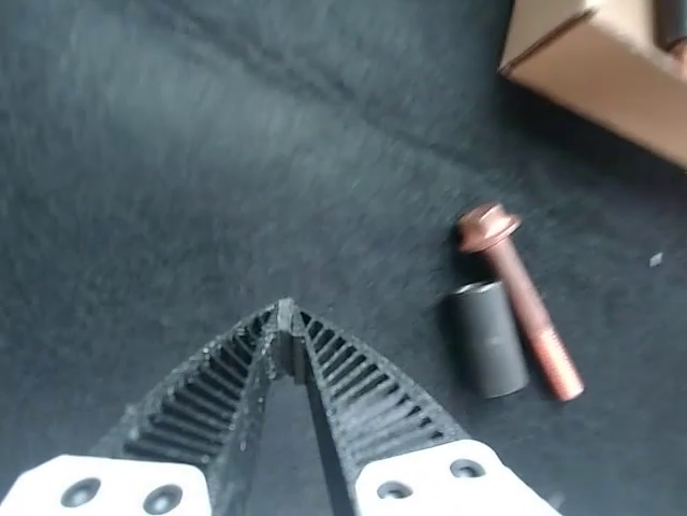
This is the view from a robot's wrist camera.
Operator: What's the camera depth reading for the loose bolt located at (521,306)?
A: 15.8 cm
B: 10.3 cm
Robot: A
Operator: Estimate the distance from the camera to the black table located at (161,161).
A: 56.4 cm
B: 13.4 cm
C: 27.5 cm
D: 115.7 cm
Robot: B
Operator: Depth to the surface at (407,328), please.
A: 8.2 cm
B: 28.5 cm
C: 15.2 cm
Robot: C
Operator: Which is at less depth: the surface at (351,415) or the surface at (160,296)?
A: the surface at (351,415)
B: the surface at (160,296)
Robot: A
Operator: Which lies at the greater depth: the surface at (624,253) or the surface at (53,217)?
A: the surface at (53,217)
B: the surface at (624,253)
Robot: B
